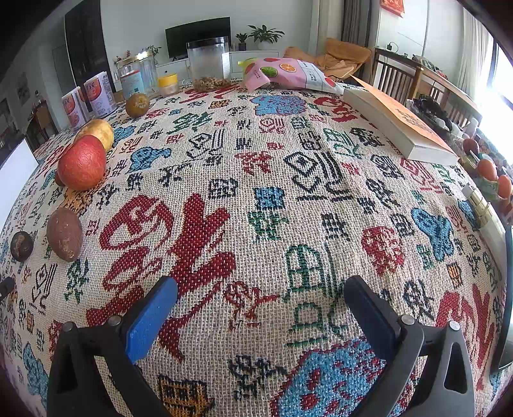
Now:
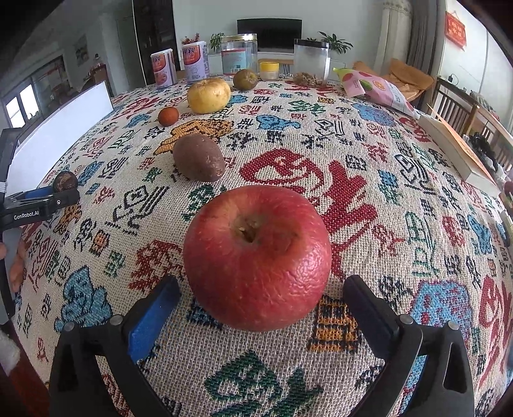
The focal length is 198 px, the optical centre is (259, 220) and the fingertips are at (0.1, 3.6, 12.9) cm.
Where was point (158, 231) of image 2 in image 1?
[54, 311]
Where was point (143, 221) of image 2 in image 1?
[46, 301]
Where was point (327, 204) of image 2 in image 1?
[170, 265]
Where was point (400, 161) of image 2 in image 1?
[293, 164]
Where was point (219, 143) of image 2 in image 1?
[90, 204]
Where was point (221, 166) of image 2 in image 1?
[72, 246]
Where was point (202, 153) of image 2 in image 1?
[56, 239]
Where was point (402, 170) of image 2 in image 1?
[295, 177]
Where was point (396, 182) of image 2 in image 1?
[281, 198]
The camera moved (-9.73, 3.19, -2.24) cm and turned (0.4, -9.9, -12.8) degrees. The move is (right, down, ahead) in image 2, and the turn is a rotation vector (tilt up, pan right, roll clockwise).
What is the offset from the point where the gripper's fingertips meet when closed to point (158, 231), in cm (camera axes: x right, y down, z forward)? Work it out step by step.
Same point in image 1: (54, 311)
Lens distortion: too large to triangulate
Depth by eye ≈ 13.6 cm
Right of the camera ≈ -7.7 cm
Down from the camera ≈ 0.8 cm
Offset = (right, down, depth) - fingertips = (-7.7, 0.8, 13.6) - (0.1, 3.6, 12.9) = (-7.8, -2.8, 0.7) cm
Between the fingers? no
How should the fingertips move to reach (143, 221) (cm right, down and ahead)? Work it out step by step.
Same point in image 1: (46, 301)
Lens distortion: too large to triangulate
Depth by eye ≈ 14.2 cm
Right of the camera ≈ -9.5 cm
Down from the camera ≈ 0.1 cm
Offset = (right, down, depth) - fingertips = (-9.5, 0.1, 14.2) - (0.1, 3.6, 12.9) = (-9.6, -3.5, 1.3) cm
Between the fingers? no
